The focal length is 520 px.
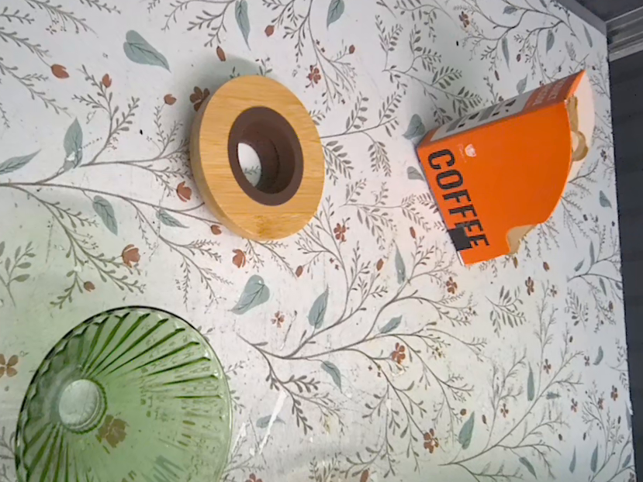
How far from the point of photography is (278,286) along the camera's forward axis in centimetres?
36.5

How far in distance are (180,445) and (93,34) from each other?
221 millimetres

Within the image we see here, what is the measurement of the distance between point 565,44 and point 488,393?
1.357ft

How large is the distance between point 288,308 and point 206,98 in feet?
0.477

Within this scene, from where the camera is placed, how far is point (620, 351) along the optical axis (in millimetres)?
710

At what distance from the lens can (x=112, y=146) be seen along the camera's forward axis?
0.290 m

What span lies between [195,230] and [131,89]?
3.54 inches

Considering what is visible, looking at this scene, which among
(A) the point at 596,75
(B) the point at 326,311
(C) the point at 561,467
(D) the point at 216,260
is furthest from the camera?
(A) the point at 596,75

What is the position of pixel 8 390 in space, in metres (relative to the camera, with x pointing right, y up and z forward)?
(-0.158, -0.071, 0.234)

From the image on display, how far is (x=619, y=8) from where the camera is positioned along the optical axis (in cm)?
81.8

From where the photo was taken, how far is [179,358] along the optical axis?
234mm

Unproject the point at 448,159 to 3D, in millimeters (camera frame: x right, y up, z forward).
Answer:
(98, 62, 471)

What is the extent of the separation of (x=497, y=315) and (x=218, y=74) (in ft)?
1.135

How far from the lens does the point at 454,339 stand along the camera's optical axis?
0.495 meters

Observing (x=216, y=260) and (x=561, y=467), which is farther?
(x=561, y=467)

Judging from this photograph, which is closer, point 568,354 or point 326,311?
point 326,311

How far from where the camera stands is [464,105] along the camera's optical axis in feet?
1.795

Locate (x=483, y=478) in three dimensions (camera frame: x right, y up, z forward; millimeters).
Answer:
(135, -197, 500)

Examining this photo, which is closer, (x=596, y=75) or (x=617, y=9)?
(x=596, y=75)

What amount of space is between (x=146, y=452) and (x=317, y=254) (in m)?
0.193

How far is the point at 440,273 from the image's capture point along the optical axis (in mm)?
492

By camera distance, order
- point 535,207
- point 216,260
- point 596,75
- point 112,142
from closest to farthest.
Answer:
point 112,142
point 216,260
point 535,207
point 596,75

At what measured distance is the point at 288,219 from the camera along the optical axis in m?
0.342
